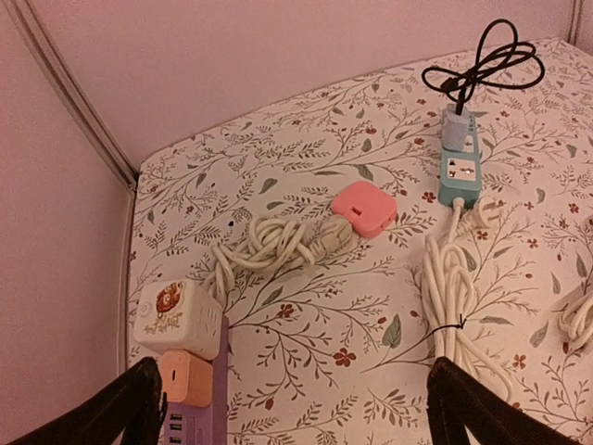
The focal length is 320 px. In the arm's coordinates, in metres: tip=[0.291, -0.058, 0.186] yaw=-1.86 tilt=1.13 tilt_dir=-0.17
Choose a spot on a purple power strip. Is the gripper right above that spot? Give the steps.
Purple power strip: pixel (190, 425)
Where the gripper would land: (344, 412)
Gap right in the image ≈ -0.128 m
Gap up in the image ≈ -0.018 m
Image right, in the arm's axes = (cos(yaw), sin(yaw)) = (cos(-1.86), sin(-1.86)) = (-0.285, -0.958)
Image up, in the arm's axes = (-sin(yaw), cos(yaw)) = (0.958, -0.285)
Move = gap right * image right + gap up * image up = -0.128 * (-0.285, -0.958) + (-0.018) * (0.958, -0.285) = (0.019, 0.128) m
New position = tip + move = (0.291, -0.058) + (0.019, 0.128) = (0.310, 0.070) m
Length of the move = sqrt(0.019^2 + 0.128^2) = 0.129 m
Lined up (within 0.02 m)? 0.129 >= 0.02, so no
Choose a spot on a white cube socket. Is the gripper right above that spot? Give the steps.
White cube socket: pixel (178, 315)
Where the gripper would land: (344, 412)
Gap right in the image ≈ -0.115 m
Gap up in the image ≈ 0.065 m
Image right, in the arm's axes = (cos(yaw), sin(yaw)) = (cos(-1.86), sin(-1.86)) = (-0.285, -0.958)
Image up, in the arm's axes = (-sin(yaw), cos(yaw)) = (0.958, -0.285)
Move = gap right * image right + gap up * image up = -0.115 * (-0.285, -0.958) + 0.065 * (0.958, -0.285) = (0.095, 0.092) m
New position = tip + move = (0.291, -0.058) + (0.095, 0.092) = (0.386, 0.034) m
Length of the move = sqrt(0.095^2 + 0.092^2) = 0.132 m
Lined up (within 0.02 m)? 0.132 >= 0.02, so no
